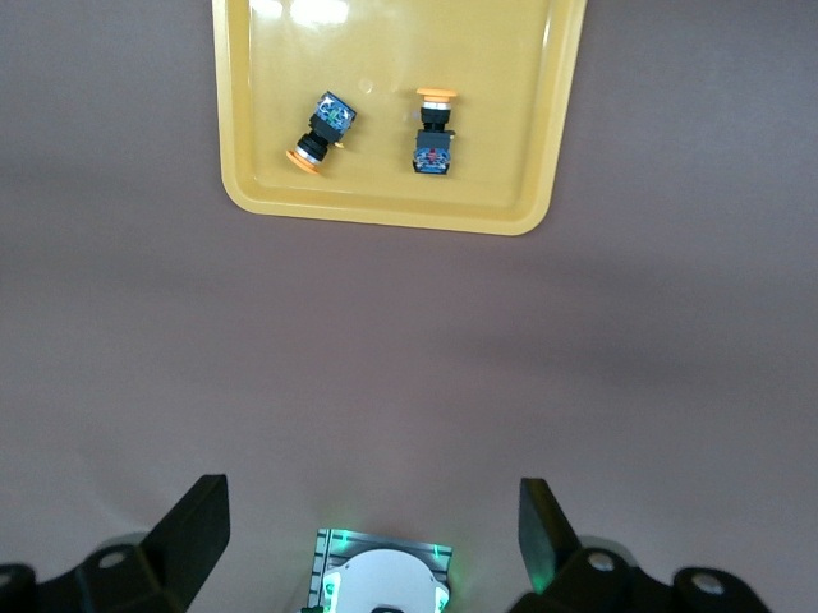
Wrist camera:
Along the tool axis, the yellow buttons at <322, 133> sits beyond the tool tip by 34 cm.
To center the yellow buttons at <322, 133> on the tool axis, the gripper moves 7 cm left and 19 cm up.
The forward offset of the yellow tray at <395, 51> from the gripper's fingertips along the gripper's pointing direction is 35 cm.
